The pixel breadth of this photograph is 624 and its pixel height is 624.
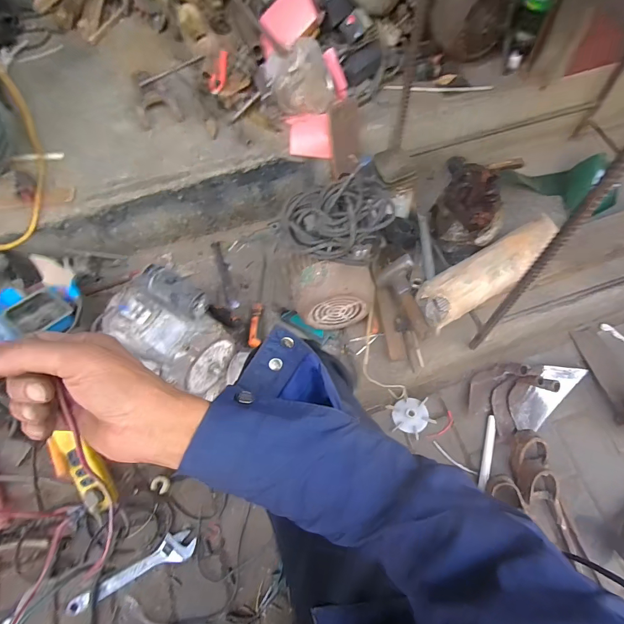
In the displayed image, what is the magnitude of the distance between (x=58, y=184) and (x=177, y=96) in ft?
1.176

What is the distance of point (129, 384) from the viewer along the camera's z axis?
25.0 cm

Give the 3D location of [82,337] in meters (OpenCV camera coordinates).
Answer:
(-0.169, 0.021, 0.281)

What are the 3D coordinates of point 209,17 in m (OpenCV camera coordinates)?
(-0.266, -0.763, 1.089)

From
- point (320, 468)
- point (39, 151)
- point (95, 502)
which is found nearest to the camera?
point (320, 468)

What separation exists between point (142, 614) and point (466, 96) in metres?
1.460

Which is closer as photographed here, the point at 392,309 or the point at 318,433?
the point at 318,433

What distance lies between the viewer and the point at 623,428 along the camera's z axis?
2.981 feet

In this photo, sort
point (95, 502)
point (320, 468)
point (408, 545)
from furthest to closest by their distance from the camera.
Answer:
point (95, 502), point (320, 468), point (408, 545)

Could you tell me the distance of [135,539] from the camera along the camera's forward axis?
84.5 centimetres

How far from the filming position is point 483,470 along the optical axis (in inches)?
33.46

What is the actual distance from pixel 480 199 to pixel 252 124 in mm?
565

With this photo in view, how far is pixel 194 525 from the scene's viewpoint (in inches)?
33.14

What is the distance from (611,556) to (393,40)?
1.410 meters

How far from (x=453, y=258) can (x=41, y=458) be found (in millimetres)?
1039

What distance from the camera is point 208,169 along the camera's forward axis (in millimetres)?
904

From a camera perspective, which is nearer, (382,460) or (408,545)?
(408,545)

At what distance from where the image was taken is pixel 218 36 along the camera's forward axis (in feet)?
3.612

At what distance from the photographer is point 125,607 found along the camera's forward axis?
0.779m

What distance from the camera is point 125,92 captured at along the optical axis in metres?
1.115

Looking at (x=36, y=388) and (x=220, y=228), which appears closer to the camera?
(x=36, y=388)

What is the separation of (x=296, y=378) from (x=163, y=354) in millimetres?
444

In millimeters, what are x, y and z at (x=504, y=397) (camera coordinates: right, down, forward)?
(517, 232, 936)
